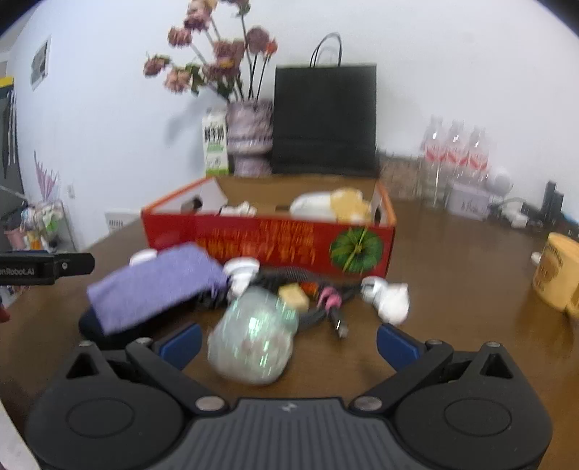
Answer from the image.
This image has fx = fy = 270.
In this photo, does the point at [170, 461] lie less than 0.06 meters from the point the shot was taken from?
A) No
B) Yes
B)
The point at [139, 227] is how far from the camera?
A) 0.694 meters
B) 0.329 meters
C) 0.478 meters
C)
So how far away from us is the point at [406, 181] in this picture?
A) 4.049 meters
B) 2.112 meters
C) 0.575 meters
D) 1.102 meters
C)
